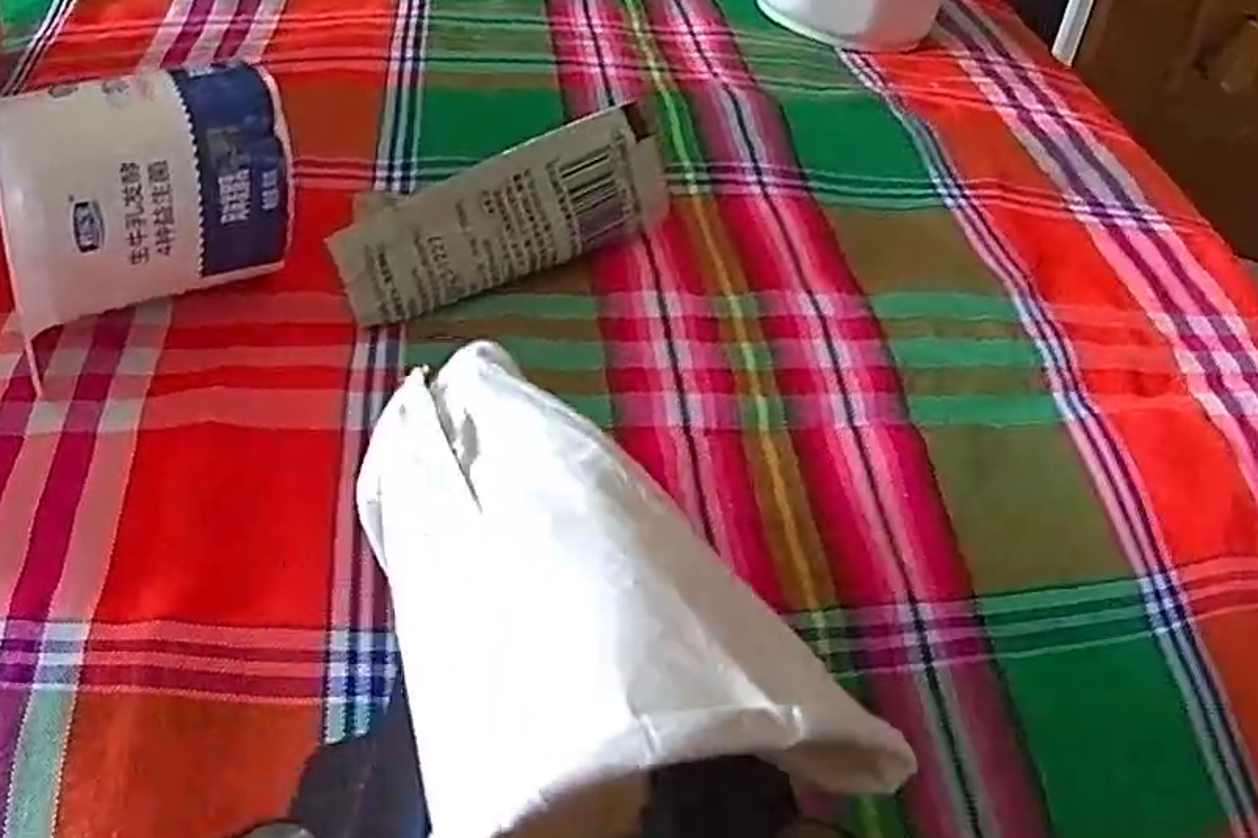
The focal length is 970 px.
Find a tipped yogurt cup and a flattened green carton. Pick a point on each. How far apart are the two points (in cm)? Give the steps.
Tipped yogurt cup: at (146, 198), depth ≈ 16.8 cm
Flattened green carton: at (502, 240), depth ≈ 20.4 cm
Offset across the image ≈ 6.6 cm
Depth offset = 20.4 - 16.8 = 3.6 cm
Distance = √(offset across the image² + depth offset²) = √(6.6² + 3.6²) = 7.5 cm
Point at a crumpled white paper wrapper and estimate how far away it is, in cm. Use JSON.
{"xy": [586, 602], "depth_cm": 9.2}
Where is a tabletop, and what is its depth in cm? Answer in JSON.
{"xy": [1020, 304], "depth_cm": 22.2}
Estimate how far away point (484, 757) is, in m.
0.082
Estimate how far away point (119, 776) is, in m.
0.130
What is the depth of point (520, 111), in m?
0.267
